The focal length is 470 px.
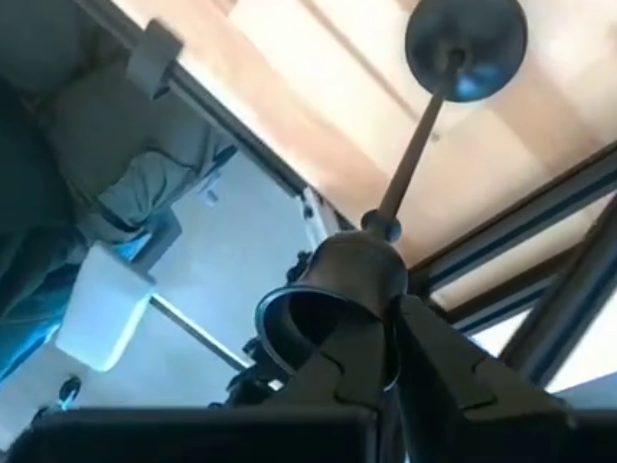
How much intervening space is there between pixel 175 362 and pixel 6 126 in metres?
1.310

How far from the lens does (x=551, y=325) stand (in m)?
0.223

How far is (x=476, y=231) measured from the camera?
1.142ft

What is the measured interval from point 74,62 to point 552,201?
66.0 cm

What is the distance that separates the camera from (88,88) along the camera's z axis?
2.264ft

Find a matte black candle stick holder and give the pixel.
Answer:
[431, 116]

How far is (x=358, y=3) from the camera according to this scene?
28.5 cm

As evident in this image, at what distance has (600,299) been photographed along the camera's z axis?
224 millimetres

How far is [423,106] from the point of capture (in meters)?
0.310

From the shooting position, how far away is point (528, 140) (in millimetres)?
300

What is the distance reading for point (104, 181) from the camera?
2.334 feet

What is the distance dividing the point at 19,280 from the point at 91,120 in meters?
0.247

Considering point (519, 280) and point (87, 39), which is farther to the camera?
point (87, 39)

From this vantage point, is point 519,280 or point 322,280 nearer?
point 322,280

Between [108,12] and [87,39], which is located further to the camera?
[87,39]

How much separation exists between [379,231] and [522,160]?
226 mm

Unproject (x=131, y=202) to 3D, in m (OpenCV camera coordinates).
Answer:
(-0.268, -0.044, 0.737)

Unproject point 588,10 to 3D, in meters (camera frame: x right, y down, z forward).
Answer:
(0.155, -0.122, 0.248)
